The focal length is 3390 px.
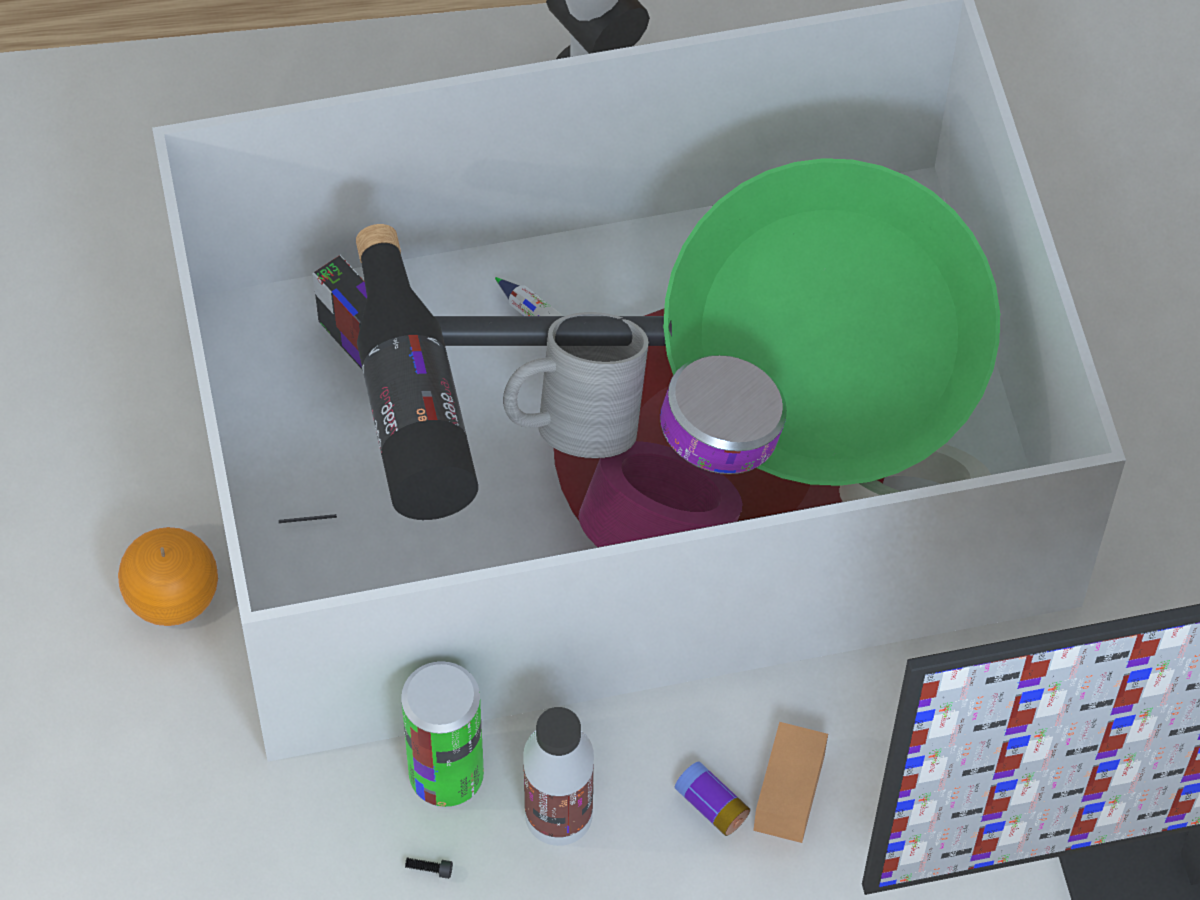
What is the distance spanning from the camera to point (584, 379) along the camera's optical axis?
237.0cm

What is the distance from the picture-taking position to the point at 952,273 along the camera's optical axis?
245.1cm

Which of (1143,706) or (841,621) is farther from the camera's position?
(841,621)

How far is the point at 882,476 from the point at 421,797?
396 millimetres

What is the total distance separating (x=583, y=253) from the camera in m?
2.608

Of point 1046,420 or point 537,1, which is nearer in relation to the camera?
point 1046,420

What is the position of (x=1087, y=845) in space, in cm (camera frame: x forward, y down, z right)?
(221.1, 25.8, 31.8)

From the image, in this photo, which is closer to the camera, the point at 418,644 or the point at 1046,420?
the point at 418,644

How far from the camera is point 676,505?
2473 mm

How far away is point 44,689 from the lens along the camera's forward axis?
7.961 feet

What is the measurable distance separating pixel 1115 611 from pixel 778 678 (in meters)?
0.253

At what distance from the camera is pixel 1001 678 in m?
1.944

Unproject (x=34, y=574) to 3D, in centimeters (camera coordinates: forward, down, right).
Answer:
(247.1, 9.1, -41.3)

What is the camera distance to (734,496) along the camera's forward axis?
243.9cm

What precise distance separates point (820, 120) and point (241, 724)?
0.630 m

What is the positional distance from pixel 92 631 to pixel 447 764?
0.306 metres

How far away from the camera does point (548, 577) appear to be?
7.362 feet

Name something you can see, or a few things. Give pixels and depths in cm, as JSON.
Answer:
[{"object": "bolt", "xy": [431, 866], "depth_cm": 235.3}]
